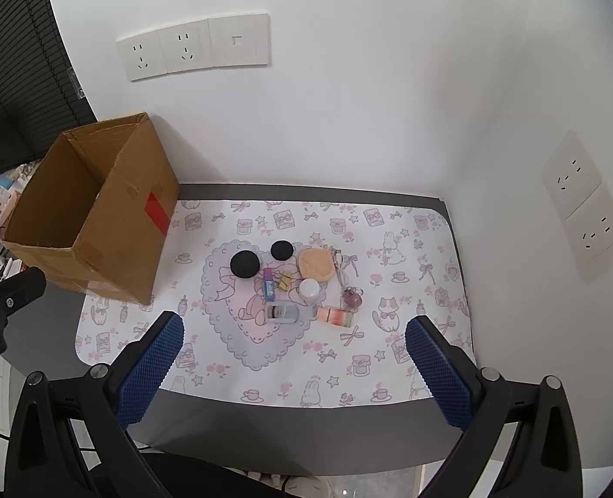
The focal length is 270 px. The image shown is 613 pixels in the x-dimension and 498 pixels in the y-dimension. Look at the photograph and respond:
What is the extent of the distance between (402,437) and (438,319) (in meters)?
0.227

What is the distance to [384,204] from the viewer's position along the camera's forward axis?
1.866 feet

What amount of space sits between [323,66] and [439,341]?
0.396 meters

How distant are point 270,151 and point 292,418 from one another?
1.582 ft

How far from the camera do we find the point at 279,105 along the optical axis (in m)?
0.403

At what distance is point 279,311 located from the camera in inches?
17.25

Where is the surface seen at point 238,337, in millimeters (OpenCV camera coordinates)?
(-112, 150, 422)

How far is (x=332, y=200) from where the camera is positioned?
56.7 cm

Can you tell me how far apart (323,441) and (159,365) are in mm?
379

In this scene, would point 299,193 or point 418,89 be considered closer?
point 418,89

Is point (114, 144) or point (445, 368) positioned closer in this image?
point (445, 368)

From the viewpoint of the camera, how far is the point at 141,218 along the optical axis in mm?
398

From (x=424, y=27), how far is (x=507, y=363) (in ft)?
1.748

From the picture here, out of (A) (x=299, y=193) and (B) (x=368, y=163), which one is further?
(A) (x=299, y=193)

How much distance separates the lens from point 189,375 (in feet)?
1.255

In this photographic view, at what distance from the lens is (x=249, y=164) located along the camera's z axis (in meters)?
0.527

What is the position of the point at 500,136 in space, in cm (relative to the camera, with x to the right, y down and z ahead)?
(34.6, -19.3, 34.8)

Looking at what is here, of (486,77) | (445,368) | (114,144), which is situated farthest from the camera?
(114,144)

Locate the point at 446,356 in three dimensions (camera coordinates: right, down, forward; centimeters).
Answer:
(5.0, 3.8, 8.0)

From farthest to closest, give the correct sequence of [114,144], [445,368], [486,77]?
1. [114,144]
2. [486,77]
3. [445,368]

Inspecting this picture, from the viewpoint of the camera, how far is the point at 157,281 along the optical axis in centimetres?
45.9

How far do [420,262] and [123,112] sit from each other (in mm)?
665

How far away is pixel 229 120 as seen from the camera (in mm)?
428
